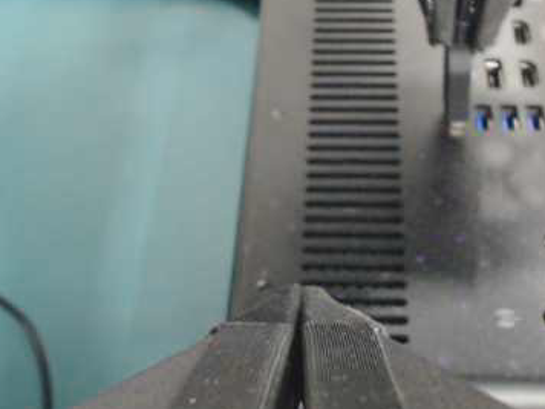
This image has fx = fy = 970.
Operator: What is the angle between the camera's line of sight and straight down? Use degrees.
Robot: 45°
